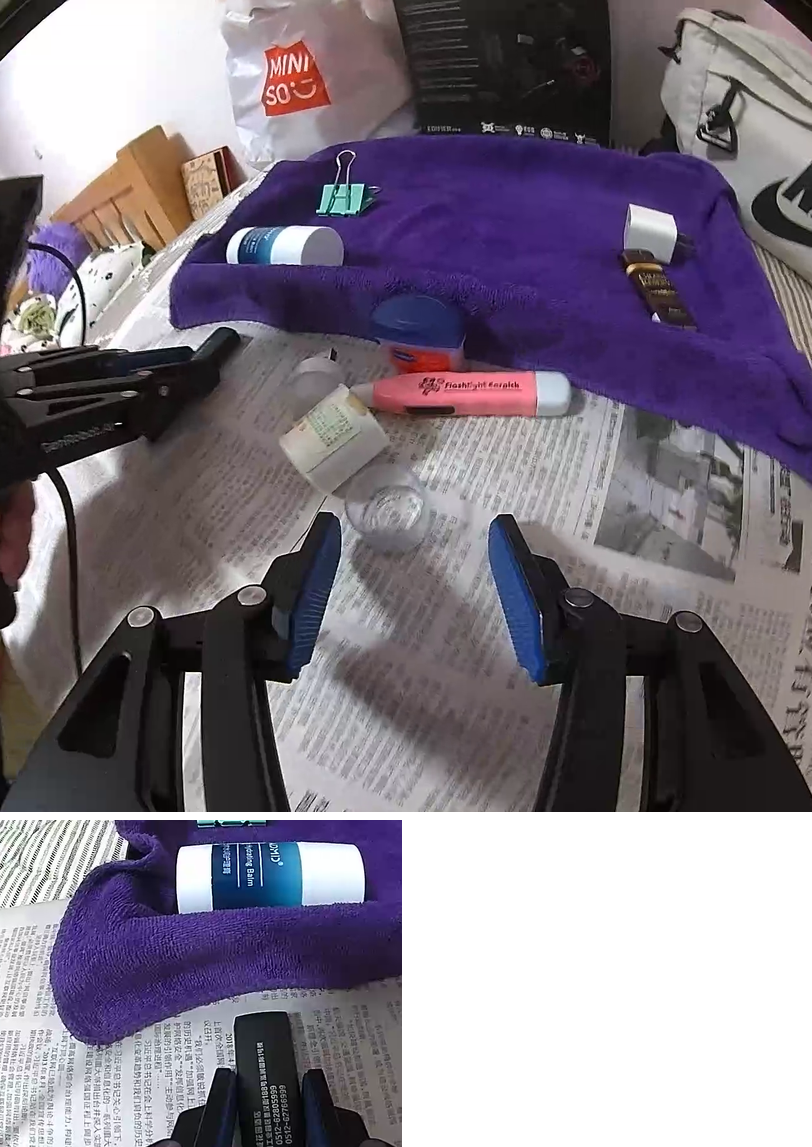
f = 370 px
Ranking the point at column 376, row 931 and the newspaper near column 37, row 1050 by depth, the farther comes out as the newspaper near column 37, row 1050.
Going straight from the black bar near column 268, row 1050 to the newspaper near column 37, row 1050 covers 0.095 meters.
The point at column 90, row 941 appears at a camera distance of 0.125 meters.
The distance from the camera to the black bar near column 268, row 1050 is 0.122 meters.
The point at column 63, row 851 has a depth from the camera of 0.221 meters.
From the viewpoint of this photo, the point at column 120, row 1112 is 0.125 meters away.
The estimated depth of the point at column 66, row 1048 from the camera is 0.141 meters.
Of the point at column 45, row 855 and the point at column 132, row 917, nearest the camera position is the point at column 132, row 917.
